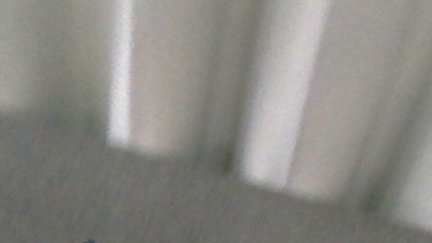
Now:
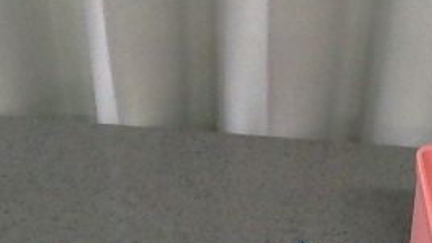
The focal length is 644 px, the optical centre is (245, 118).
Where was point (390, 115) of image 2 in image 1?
[420, 191]
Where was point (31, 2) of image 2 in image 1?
out of view
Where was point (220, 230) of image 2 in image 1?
out of view
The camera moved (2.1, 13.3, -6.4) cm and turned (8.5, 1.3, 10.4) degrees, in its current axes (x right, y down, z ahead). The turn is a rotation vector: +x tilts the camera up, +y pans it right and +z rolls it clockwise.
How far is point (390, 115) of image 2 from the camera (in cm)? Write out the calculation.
Match in image 1: (420, 191)
Lens distortion: small
Without the rotation = (420, 191) rotated by (-8.5, -1.3, -10.4) degrees = (428, 256)
Parallax in y = 256 - 115 = 141 px
Pixels from centre = 256 - 118 = 138 px
Depth = (focal length * move down - pixels from centre * move ahead) / parallax = (644 * 13.3 - 138 * (-6.4)) / 141 = (8565.2 - (-883.2)) / 141 = 9448.4 / 141 = 67.0 cm
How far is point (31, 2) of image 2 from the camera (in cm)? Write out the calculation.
Match in image 1: out of view, so can't triangulate
Estimated depth ≈ 66.4 cm
